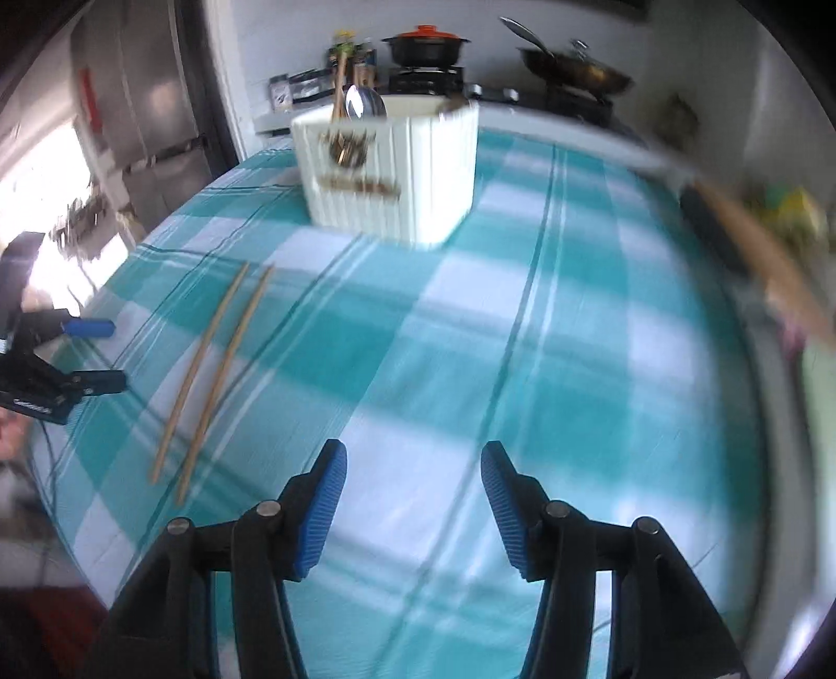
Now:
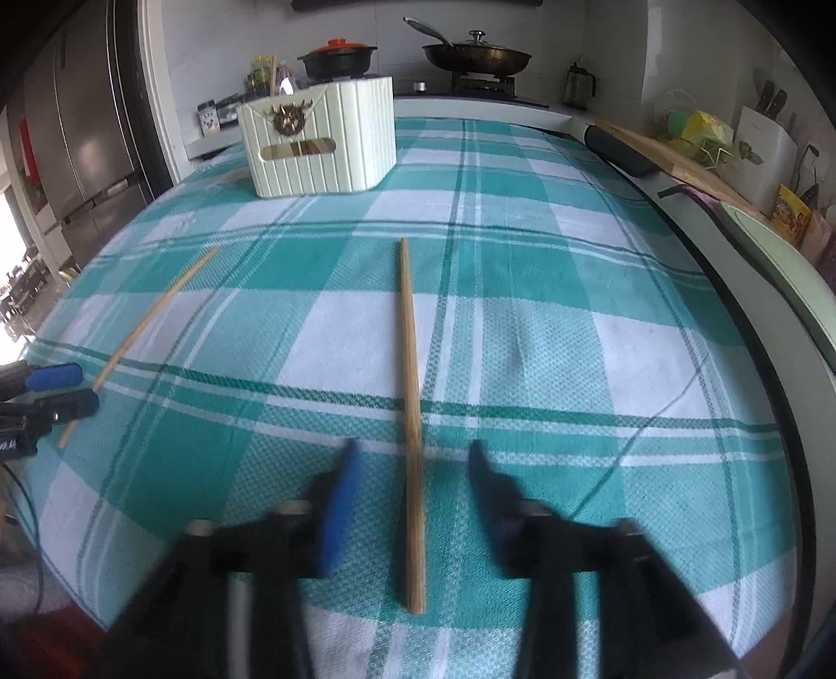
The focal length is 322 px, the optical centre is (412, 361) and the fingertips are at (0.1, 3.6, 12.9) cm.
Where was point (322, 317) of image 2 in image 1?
[352, 444]
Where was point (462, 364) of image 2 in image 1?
[470, 540]
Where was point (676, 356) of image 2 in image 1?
[687, 545]
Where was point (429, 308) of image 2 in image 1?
[459, 465]
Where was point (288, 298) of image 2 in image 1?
[322, 405]
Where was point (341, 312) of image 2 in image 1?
[371, 444]
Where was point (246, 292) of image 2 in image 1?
[281, 380]
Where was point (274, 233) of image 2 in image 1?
[320, 292]
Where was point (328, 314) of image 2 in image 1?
[358, 442]
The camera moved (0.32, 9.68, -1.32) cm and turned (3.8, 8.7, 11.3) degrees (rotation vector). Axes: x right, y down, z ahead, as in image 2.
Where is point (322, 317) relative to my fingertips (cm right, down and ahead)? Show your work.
Match in image 1: (352, 444)
Lens distortion: small
Without the rotation = (352, 444) rotated by (-3.8, -8.7, -11.3) degrees = (319, 487)
Parallax in y = 487 − 317 = 170 px
Pixels from centre = 487 − 361 = 126 px
Depth = (focal length × move down − pixels from centre × move ahead) / parallax = (322 × 9.68 − 126 × (-1.32)) / 170 = (3116.96 − (-166.32)) / 170 = 3283.28 / 170 = 19.3 cm
Right of the camera ≈ -5.6 cm
Down from the camera ≈ -2.7 cm
From the fingertips = (right, down, depth) − fingertips = (-5.6, -2.7, 19.3) − (0.1, 3.6, 12.9) = (-5.7, -6.3, 6.4) cm
Between the fingers? no
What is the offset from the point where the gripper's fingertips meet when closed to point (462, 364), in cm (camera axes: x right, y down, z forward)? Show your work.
Match in image 1: (470, 540)
Lens distortion: too large to triangulate
Depth ≈ 16.2 cm
Right of the camera = (x − centre x) × depth / focal length = (462 − 412) × 16.2 / 322 = 2.5 cm
Down from the camera = (y − centre y) × depth / focal length = (364 − 361) × 16.2 / 322 = 0.2 cm
From the fingertips = (right, down, depth) − fingertips = (2.5, 0.2, 16.2) − (0.1, 3.6, 12.9) = (2.4, -3.4, 3.3) cm
Between the fingers? no
